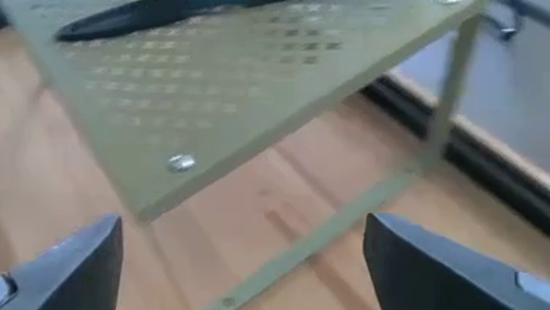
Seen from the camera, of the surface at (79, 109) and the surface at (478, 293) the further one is the surface at (79, 109).
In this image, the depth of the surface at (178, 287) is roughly 13.1 inches.
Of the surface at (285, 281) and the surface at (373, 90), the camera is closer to the surface at (285, 281).
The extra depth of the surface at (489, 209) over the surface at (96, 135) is 5.5 inches.
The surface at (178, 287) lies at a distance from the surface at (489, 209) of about 9.0 inches.
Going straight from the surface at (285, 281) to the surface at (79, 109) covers 7.2 inches.
